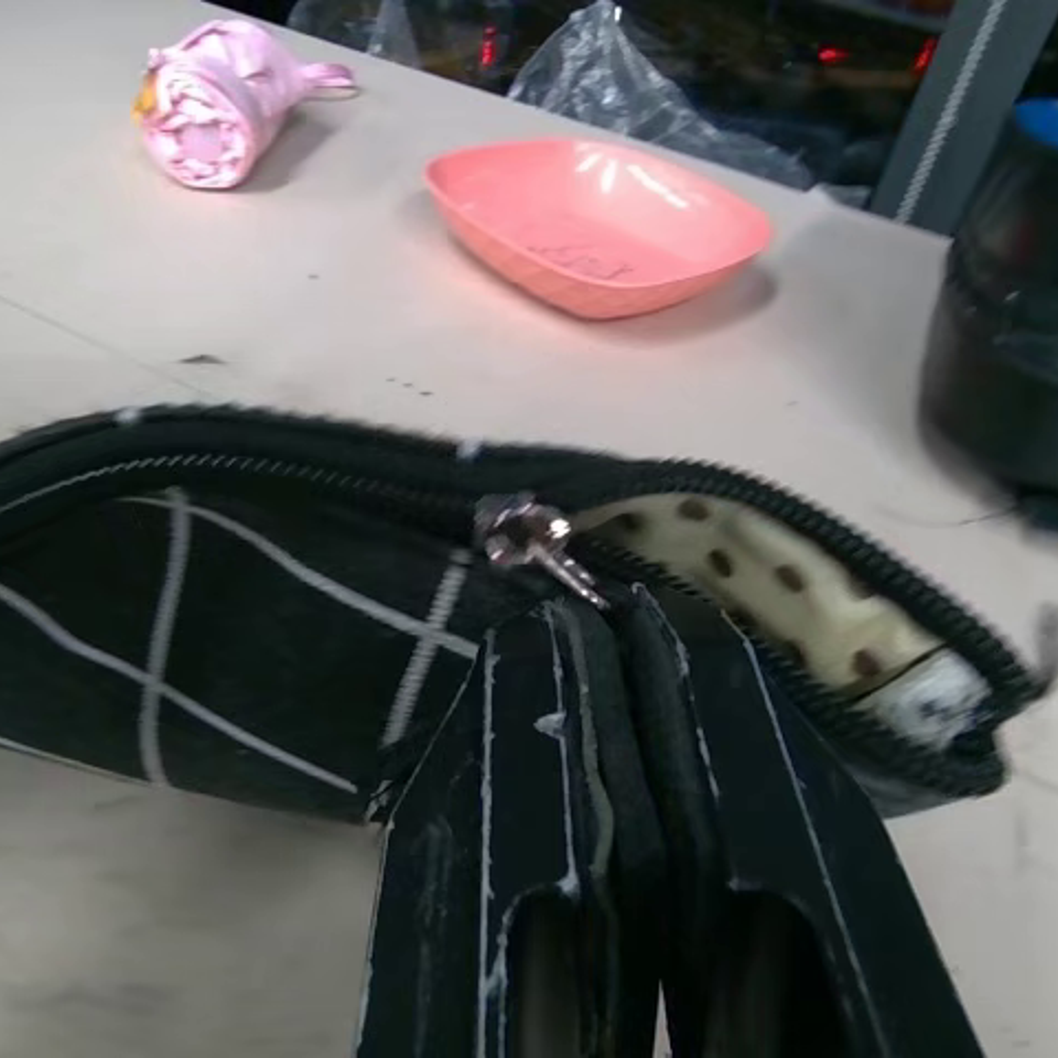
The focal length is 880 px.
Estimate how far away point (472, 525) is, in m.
0.098
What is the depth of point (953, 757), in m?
0.101
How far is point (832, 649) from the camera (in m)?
0.101
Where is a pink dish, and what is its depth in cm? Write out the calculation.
Location: (602, 230)
Opposite edges: (432, 162), (723, 278)
Apparent size = √((723 - 432)² + (278 - 162)²) = 313 px
Physical size ≈ 14.0 cm
Depth = focal length · physical size / apparent size = 880 · 14.0 / 313 = 39.4 cm
